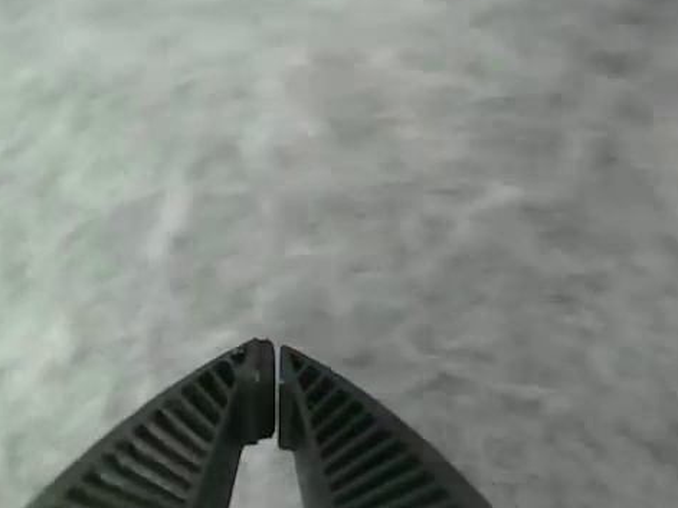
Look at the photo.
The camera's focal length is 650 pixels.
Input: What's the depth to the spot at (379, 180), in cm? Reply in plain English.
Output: I'd estimate 13.9 cm.
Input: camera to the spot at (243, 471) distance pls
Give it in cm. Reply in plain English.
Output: Looks like 13.7 cm.
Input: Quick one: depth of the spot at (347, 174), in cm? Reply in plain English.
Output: I'd say 14.0 cm.
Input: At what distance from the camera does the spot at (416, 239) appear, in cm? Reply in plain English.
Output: 13.8 cm or so.
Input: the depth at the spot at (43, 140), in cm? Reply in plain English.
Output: About 14.8 cm.
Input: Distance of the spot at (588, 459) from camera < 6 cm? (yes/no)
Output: No
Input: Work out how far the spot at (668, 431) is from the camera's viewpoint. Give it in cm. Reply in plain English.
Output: I'd say 13.0 cm.
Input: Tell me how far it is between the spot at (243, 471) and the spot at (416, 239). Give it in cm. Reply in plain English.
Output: Estimated: 6.1 cm.
